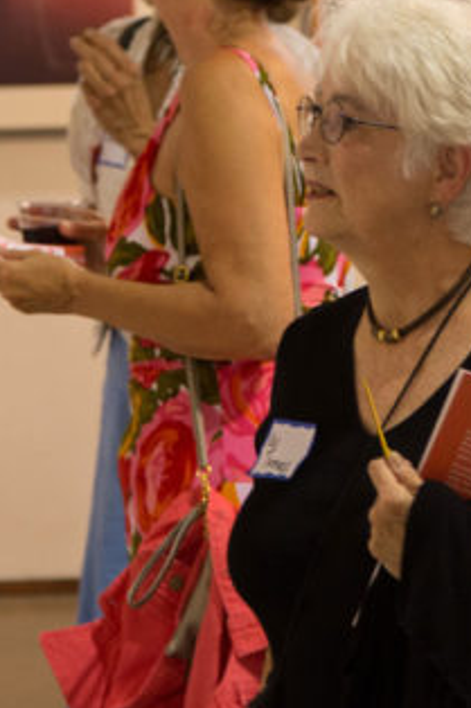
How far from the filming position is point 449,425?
2033 millimetres

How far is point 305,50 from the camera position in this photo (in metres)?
3.56

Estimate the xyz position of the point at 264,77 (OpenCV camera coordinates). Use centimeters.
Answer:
(4, -39, 305)

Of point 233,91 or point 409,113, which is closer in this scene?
point 409,113

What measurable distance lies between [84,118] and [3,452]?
2.85m

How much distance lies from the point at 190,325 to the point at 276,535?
0.76 metres

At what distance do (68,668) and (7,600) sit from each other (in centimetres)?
422

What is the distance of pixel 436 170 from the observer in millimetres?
2290

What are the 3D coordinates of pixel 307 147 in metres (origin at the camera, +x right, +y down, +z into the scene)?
(0.08, -0.23, 2.40)

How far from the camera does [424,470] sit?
6.78 ft

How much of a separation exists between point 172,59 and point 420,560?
2.40m

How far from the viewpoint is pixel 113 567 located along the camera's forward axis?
3.87 m

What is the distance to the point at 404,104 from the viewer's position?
228cm

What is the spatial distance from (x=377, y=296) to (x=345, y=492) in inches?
9.3

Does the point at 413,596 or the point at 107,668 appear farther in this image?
the point at 107,668

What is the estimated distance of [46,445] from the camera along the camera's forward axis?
7.23 metres

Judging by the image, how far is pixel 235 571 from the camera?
240 centimetres

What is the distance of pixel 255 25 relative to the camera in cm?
325

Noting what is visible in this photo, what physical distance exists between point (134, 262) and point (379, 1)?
92 cm

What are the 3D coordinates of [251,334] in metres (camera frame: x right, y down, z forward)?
(0.02, -0.03, 3.00)
